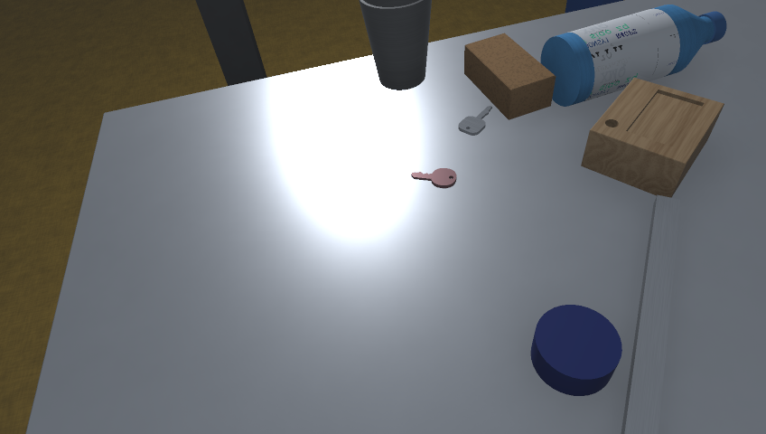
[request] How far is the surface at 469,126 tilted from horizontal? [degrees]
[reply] 2
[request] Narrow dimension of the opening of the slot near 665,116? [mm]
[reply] 38
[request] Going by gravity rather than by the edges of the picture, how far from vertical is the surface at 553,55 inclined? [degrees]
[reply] 0
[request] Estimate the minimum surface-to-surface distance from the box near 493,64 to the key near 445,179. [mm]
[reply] 93
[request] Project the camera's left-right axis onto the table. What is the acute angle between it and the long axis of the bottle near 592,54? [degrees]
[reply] 19
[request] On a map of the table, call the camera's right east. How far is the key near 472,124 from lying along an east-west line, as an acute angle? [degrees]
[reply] 50
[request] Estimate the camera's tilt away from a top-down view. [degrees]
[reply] 43
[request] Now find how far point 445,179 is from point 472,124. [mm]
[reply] 83
